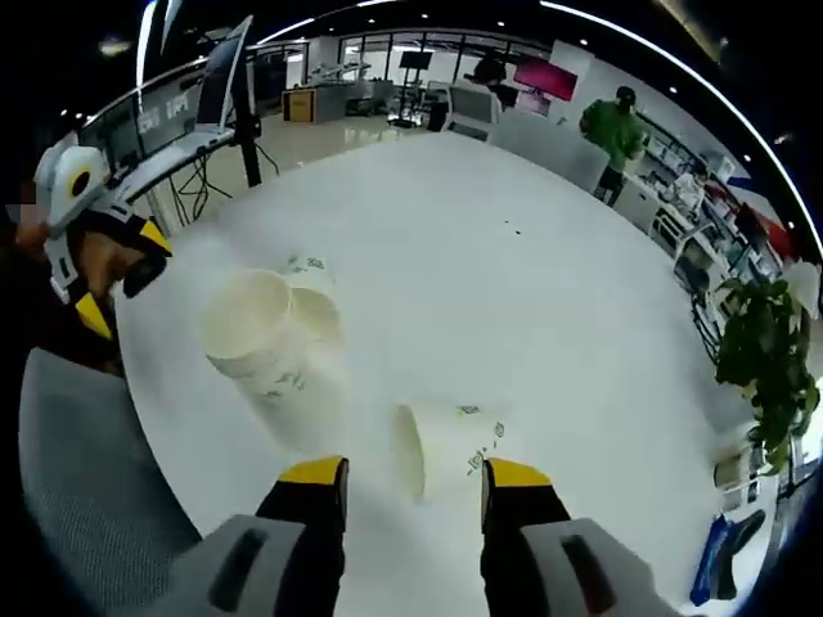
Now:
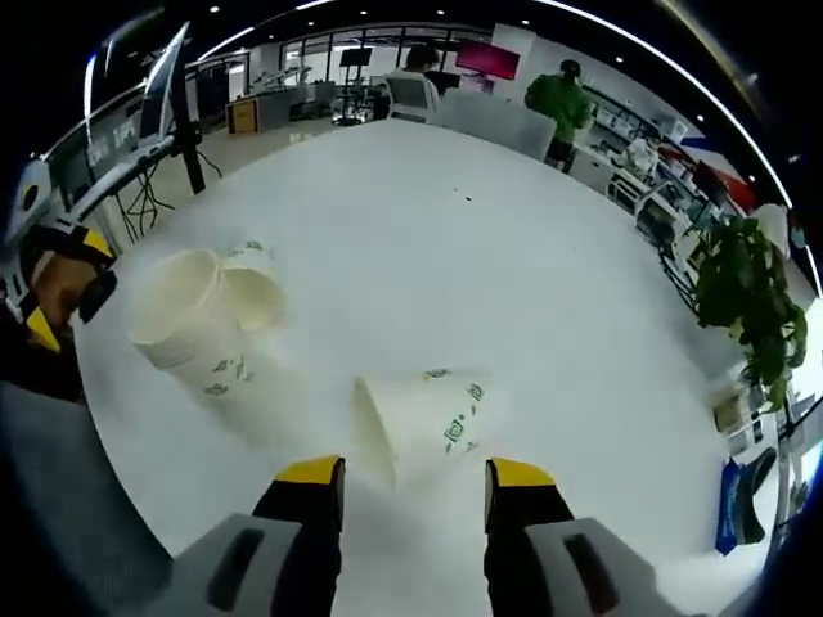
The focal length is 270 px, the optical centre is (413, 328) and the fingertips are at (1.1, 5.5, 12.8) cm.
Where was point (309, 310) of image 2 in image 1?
[361, 330]
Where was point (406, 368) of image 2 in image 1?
[443, 395]
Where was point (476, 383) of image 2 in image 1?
[500, 422]
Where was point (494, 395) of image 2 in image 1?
[512, 432]
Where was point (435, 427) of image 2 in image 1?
[461, 454]
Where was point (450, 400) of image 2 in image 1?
[477, 434]
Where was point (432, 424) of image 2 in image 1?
[460, 453]
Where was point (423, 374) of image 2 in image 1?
[458, 409]
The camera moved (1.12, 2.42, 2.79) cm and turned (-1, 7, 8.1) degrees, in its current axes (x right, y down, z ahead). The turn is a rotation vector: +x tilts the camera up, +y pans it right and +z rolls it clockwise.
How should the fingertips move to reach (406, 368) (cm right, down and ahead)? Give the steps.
In image 1: (443, 395)
Lens distortion: too large to triangulate
Depth by eye ≈ 22.2 cm
Right of the camera = (x − centre x) × depth ÷ focal length = (406 − 413) × 22.2 ÷ 270 = -0.6 cm
Down from the camera = (y − centre y) × depth ÷ focal length = (368 − 328) × 22.2 ÷ 270 = 3.3 cm
From the fingertips = (right, down, depth) − fingertips = (-0.6, 3.3, 22.2) − (1.1, 5.5, 12.8) = (-1.7, -2.2, 9.4) cm
Would closing now pinch that exact spot? no
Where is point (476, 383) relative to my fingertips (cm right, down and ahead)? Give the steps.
In image 1: (500, 422)
Lens distortion: too large to triangulate
Depth by eye ≈ 16.3 cm
Right of the camera = (x − centre x) × depth ÷ focal length = (476 − 413) × 16.3 ÷ 270 = 3.8 cm
Down from the camera = (y − centre y) × depth ÷ focal length = (383 − 328) × 16.3 ÷ 270 = 3.3 cm
From the fingertips = (right, down, depth) − fingertips = (3.8, 3.3, 16.3) − (1.1, 5.5, 12.8) = (2.7, -2.2, 3.5) cm
Would closing now pinch that exact spot? no
